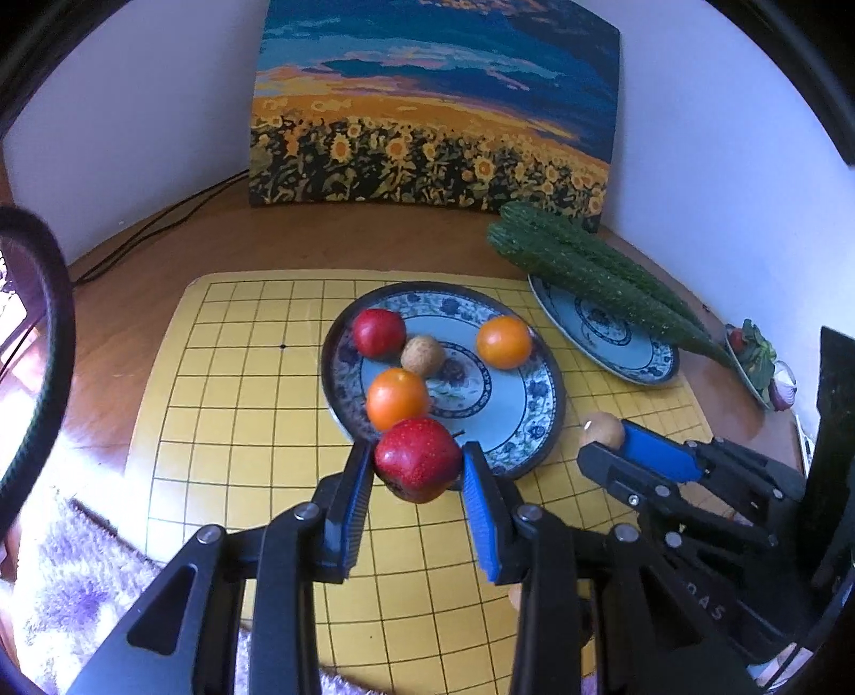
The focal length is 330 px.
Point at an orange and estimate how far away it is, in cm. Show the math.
Location: (396, 396)
Edge pixels: (366, 407), (425, 385)
Span in pixels = √((425 − 366)² + (407 − 385)²) = 63 px
Physical span ≈ 2.9 cm
Depth = focal length × physical span / span in pixels = 330 × 2.9 / 63 = 15.2 cm
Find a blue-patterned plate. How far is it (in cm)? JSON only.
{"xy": [512, 411], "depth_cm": 19.1}
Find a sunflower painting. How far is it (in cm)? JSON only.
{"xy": [482, 105], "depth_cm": 29.5}
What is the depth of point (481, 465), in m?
0.10
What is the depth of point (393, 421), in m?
0.15
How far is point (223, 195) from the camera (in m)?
0.32
